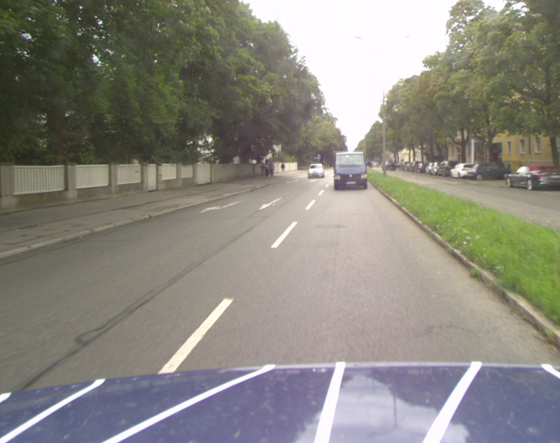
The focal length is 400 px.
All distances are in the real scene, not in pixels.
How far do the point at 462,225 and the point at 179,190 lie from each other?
19.5 metres

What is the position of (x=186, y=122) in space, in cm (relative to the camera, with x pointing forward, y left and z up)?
(2479, 542, 603)

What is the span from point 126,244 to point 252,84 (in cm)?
1887

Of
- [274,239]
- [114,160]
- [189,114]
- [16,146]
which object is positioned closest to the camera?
[274,239]

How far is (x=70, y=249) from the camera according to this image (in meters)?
9.72

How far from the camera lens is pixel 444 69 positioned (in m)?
33.7

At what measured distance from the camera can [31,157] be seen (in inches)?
677

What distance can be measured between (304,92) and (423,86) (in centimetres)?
1241

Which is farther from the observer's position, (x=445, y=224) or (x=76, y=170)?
(x=76, y=170)

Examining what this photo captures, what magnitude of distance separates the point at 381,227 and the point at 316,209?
465 centimetres

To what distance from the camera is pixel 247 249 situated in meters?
8.37

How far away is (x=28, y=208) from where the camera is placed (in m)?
14.4

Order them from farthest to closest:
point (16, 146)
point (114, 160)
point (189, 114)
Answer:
point (189, 114)
point (114, 160)
point (16, 146)

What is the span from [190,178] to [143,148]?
359 cm

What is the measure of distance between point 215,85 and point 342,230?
2007 cm

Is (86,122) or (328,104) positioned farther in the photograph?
(328,104)

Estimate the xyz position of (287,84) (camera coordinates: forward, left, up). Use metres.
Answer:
(33.38, -0.74, 11.68)

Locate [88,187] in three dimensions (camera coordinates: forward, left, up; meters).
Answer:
(17.58, 7.51, 1.47)

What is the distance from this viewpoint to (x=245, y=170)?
40.5 metres

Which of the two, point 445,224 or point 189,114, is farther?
point 189,114

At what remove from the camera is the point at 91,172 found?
17.7 meters

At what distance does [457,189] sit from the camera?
2130 centimetres

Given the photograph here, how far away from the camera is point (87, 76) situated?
1031 cm
